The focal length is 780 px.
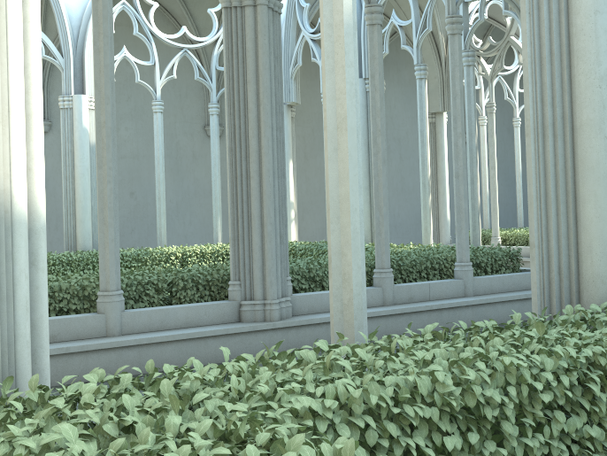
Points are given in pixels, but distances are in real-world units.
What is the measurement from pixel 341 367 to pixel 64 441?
1.32 m

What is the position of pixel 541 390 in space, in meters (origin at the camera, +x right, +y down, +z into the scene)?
(1.03, 0.70, 3.36)

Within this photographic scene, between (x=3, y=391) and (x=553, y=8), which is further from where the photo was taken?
(x=553, y=8)

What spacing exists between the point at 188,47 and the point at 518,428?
15411 mm

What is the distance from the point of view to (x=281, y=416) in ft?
8.61

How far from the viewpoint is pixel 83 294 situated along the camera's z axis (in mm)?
8318

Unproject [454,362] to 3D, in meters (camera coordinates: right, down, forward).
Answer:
(0.59, 0.52, 3.05)

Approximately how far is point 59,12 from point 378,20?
29.2 feet

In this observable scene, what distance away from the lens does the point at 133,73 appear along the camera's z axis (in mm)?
21057

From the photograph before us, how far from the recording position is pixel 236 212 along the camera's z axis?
8702 millimetres

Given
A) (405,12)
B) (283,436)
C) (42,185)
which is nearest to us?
(283,436)

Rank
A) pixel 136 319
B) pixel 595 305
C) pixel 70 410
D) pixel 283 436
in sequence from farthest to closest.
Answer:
pixel 136 319, pixel 595 305, pixel 70 410, pixel 283 436

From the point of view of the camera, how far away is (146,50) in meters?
21.2

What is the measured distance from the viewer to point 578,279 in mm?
4620

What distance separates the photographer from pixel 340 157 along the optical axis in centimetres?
396

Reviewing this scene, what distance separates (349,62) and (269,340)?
505 cm

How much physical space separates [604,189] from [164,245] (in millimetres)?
13448

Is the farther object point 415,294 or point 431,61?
point 431,61

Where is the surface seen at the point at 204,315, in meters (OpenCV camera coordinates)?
(-1.04, 0.93, 8.49)

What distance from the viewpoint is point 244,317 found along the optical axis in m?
8.62

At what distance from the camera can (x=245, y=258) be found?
8674mm

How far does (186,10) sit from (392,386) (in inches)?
756

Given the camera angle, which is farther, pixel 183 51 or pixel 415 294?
pixel 183 51
